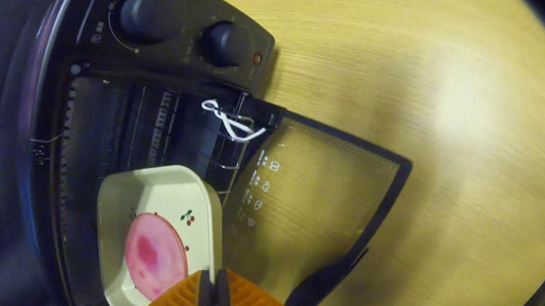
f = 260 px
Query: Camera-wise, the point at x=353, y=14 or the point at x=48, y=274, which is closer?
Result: The point at x=48, y=274 is nearer the lens.
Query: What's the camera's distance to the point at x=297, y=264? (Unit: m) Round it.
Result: I'd say 0.23 m.
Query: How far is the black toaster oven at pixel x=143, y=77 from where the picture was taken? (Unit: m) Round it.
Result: Somewhere near 0.13 m.
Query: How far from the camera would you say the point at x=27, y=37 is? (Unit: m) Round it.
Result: It's roughly 0.32 m from the lens.
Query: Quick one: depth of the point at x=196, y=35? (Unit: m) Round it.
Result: It's about 0.14 m away.
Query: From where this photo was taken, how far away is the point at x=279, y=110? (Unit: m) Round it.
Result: Estimated at 0.20 m.
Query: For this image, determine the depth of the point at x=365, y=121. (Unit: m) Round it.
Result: About 0.20 m.
